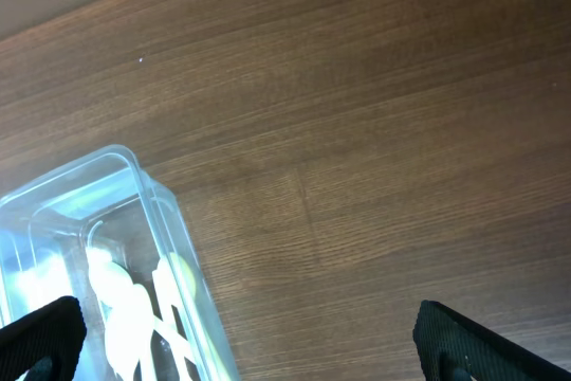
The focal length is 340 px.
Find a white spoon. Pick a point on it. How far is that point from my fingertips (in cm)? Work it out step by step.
Where the fingertips would meet: at (247, 315), depth ≈ 9.5 cm
White spoon: at (130, 323), depth ≈ 32.7 cm
Ahead = object depth - fingertip depth = 32.7 - 9.5 = 23.2 cm
Right of the fingertips ≈ -11.3 cm
Down from the fingertips ≈ 9.3 cm
Total distance = √(ahead² + right² + down²) = √(23.2² + (-11.3)² + 9.3²) = 27.4 cm
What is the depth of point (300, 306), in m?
0.310
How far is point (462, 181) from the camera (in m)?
0.308
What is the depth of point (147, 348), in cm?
32.0
